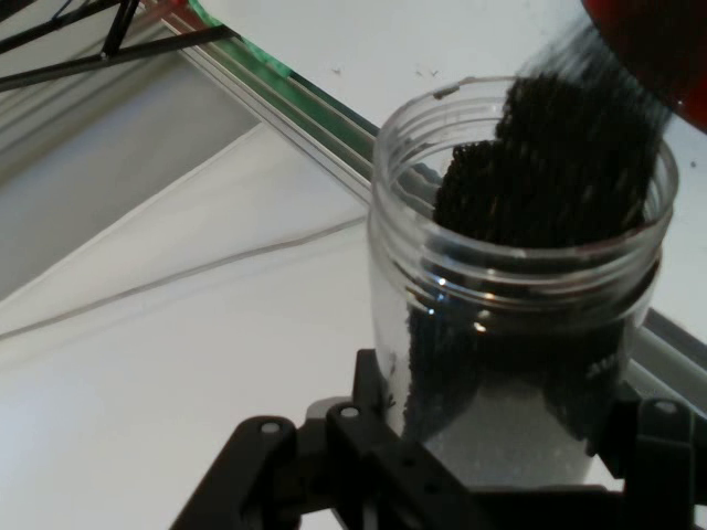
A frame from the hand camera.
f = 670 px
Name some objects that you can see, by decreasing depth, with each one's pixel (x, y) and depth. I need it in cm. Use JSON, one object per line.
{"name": "black metal rack", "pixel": [112, 53], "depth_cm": 79.8}
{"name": "red container", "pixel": [654, 39], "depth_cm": 21.8}

